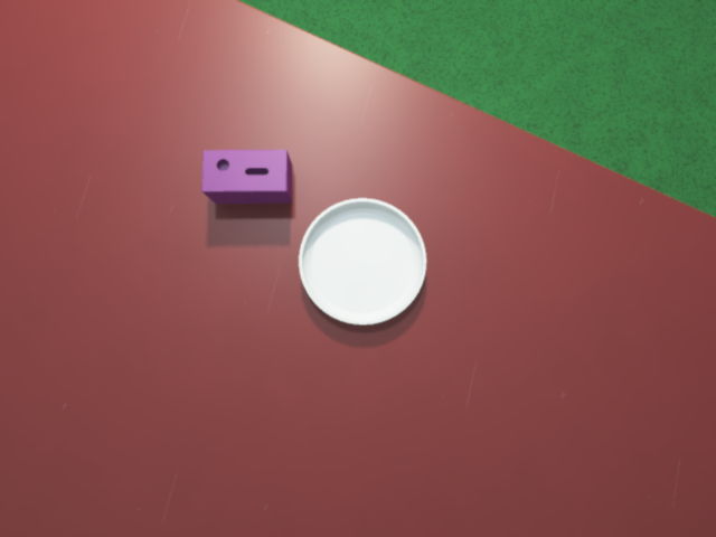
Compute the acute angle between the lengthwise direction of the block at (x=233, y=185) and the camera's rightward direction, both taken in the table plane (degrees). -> 1
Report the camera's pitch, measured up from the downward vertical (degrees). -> 7
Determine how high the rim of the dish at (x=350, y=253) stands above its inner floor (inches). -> 0.5
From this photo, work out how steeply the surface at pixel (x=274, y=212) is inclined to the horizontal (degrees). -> 0
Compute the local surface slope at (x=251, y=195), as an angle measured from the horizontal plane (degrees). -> 88
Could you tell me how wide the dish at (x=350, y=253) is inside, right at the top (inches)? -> 3.9
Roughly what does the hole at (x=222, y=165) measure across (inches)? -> 0.4
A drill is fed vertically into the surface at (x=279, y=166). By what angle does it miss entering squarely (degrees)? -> 0
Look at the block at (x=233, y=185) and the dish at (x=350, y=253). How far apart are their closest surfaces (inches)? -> 1.1
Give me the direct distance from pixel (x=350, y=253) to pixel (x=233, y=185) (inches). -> 4.3
